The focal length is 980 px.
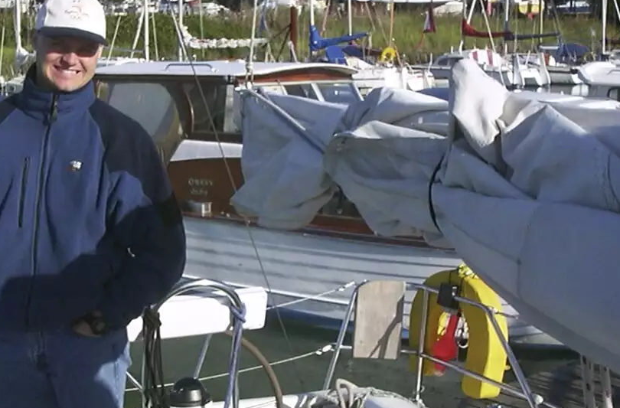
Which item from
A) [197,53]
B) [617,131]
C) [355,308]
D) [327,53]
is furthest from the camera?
[197,53]

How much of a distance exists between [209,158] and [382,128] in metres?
6.60

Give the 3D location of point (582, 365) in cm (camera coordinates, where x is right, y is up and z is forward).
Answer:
(57, -34, 212)

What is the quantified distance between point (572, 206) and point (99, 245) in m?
1.16

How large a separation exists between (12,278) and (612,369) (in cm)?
139

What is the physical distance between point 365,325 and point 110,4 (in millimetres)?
32773

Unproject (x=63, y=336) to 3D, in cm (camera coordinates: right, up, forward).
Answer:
(-62, -33, 243)

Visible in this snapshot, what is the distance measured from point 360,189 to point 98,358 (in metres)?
0.83

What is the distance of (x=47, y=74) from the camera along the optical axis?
8.01ft

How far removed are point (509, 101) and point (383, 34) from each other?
32.3 meters

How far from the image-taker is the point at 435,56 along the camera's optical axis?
1357 inches

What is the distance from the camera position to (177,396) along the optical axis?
9.88 ft

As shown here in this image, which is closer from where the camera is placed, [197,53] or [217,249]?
[217,249]

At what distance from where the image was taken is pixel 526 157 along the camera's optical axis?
6.95ft

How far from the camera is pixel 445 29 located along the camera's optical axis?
39342 millimetres

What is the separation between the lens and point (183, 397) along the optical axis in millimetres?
3006

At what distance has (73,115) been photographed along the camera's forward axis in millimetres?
2446

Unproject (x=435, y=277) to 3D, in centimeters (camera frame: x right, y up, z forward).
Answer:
(70, -42, 564)

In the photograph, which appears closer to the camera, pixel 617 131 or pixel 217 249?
pixel 617 131

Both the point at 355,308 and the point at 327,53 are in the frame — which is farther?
the point at 327,53

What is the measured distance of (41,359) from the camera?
2451 millimetres

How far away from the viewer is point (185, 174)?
366 inches

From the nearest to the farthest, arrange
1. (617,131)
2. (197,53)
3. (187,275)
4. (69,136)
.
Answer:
(617,131) → (69,136) → (187,275) → (197,53)
